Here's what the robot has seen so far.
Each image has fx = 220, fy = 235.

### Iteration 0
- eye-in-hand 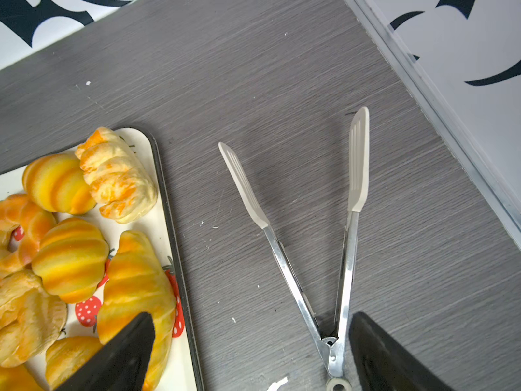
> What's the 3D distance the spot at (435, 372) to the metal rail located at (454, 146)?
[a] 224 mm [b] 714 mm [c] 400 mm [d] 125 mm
[a] 224 mm
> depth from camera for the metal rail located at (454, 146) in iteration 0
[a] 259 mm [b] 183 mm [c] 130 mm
[a] 259 mm
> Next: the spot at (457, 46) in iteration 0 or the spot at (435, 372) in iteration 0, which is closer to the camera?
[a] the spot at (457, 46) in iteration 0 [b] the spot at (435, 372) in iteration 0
[b] the spot at (435, 372) in iteration 0

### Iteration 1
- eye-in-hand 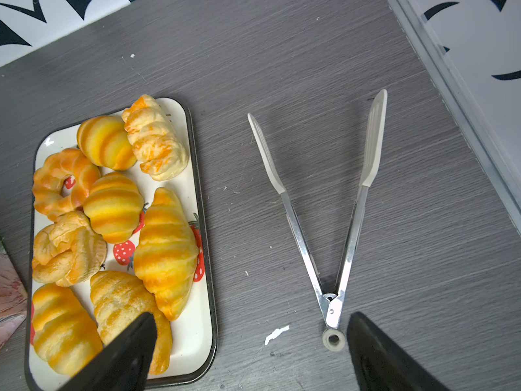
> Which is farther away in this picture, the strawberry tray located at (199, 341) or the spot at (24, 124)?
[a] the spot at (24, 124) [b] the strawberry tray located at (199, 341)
[a] the spot at (24, 124)
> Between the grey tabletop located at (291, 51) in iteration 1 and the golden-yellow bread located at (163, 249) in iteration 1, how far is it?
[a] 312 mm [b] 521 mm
[a] 312 mm

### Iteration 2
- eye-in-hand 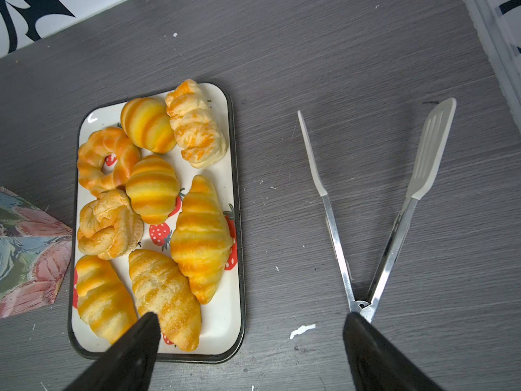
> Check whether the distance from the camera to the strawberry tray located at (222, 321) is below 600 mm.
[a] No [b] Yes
[b] Yes
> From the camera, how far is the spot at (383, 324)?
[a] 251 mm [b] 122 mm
[a] 251 mm

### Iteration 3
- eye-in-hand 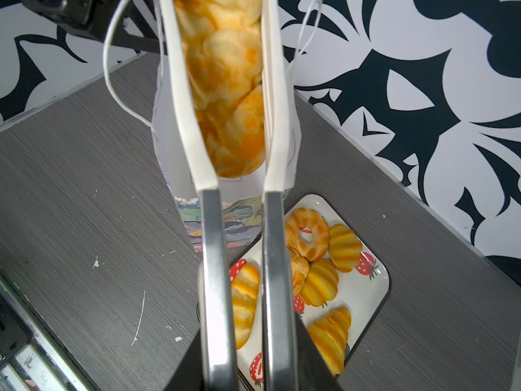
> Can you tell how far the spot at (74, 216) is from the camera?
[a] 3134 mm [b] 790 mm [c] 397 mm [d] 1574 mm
[c] 397 mm

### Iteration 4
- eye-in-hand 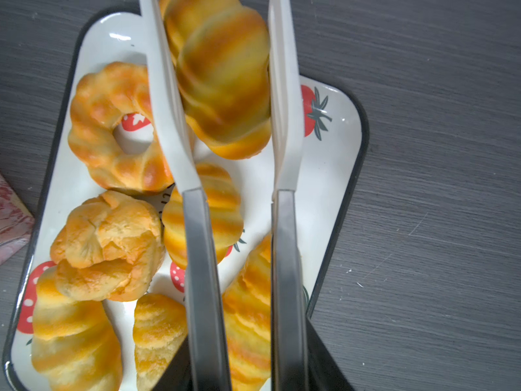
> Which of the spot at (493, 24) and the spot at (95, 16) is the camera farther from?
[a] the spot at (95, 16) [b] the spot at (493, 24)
[b] the spot at (493, 24)

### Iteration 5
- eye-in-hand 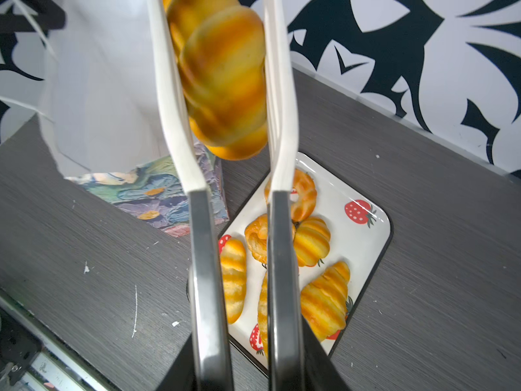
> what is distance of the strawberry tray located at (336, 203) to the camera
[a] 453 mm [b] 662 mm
[a] 453 mm
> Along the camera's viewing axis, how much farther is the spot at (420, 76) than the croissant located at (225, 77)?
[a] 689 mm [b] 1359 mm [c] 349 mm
[c] 349 mm
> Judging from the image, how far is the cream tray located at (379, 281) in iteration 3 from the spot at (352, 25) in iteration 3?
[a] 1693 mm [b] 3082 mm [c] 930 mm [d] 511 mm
[d] 511 mm
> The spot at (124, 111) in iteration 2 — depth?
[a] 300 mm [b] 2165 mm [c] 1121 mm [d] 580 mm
[a] 300 mm
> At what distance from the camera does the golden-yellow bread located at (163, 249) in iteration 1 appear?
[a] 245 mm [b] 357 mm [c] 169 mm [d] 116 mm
[a] 245 mm
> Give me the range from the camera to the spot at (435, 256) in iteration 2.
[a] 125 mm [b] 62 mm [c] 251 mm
[c] 251 mm
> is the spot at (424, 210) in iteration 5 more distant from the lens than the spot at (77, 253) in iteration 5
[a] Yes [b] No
[a] Yes
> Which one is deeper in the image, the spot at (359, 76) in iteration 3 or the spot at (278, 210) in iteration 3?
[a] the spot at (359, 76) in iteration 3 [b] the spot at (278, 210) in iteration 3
[a] the spot at (359, 76) in iteration 3
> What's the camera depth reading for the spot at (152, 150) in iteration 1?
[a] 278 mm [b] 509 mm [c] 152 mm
[a] 278 mm
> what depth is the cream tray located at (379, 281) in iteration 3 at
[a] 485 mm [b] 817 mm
[a] 485 mm
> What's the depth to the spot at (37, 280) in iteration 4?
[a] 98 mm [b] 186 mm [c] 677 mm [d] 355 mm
[b] 186 mm
